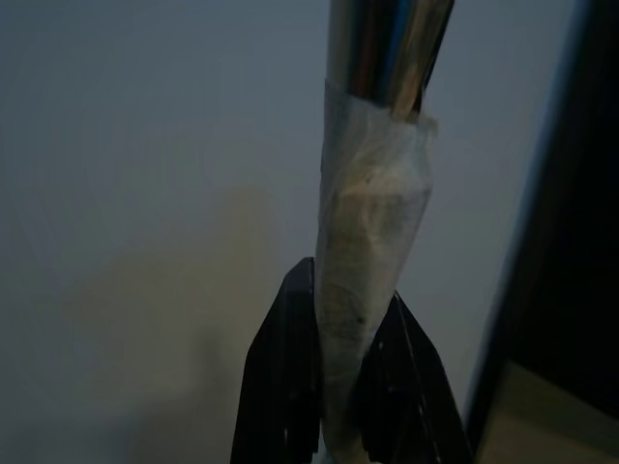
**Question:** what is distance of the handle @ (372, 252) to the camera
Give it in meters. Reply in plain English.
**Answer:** The camera is separated from the handle @ (372, 252) by 0.059 m.

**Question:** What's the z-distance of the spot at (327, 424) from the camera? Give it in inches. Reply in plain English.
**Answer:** Measured from the camera, the spot at (327, 424) is 3.1 in away.

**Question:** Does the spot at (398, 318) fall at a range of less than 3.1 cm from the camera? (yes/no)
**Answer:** no

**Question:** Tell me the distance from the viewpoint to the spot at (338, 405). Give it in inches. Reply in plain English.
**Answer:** From the lens, the spot at (338, 405) is about 3.0 in away.

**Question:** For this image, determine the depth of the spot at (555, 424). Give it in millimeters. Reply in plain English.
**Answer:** Looking through the camera, the spot at (555, 424) is about 846 mm away.

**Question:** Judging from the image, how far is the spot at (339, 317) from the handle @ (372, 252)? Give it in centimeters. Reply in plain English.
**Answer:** The straight-line distance between the spot at (339, 317) and the handle @ (372, 252) is 1.3 cm.

